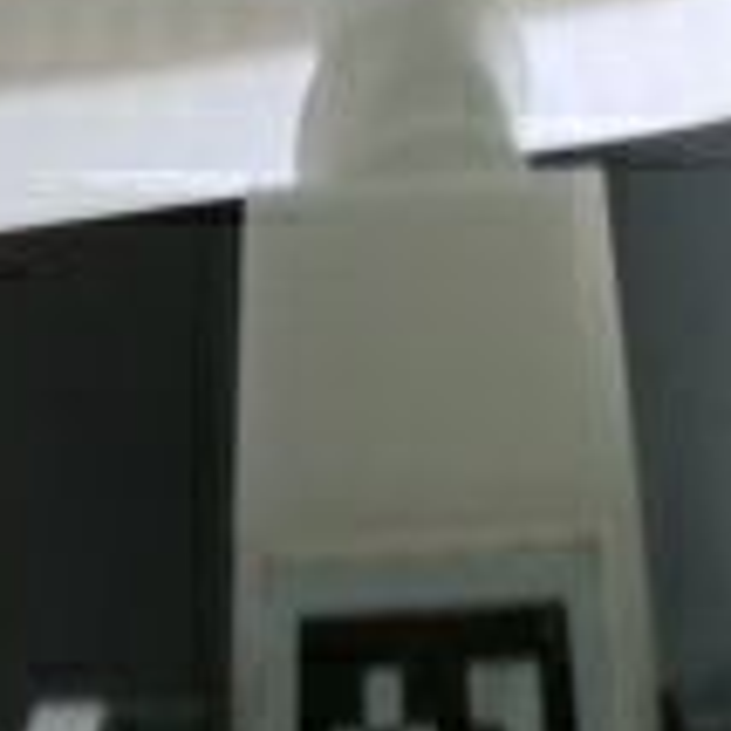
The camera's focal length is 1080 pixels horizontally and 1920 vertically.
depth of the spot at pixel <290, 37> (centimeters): 17.9
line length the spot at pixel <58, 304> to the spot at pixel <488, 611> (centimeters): 19.7
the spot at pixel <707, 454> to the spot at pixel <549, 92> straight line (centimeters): 14.1
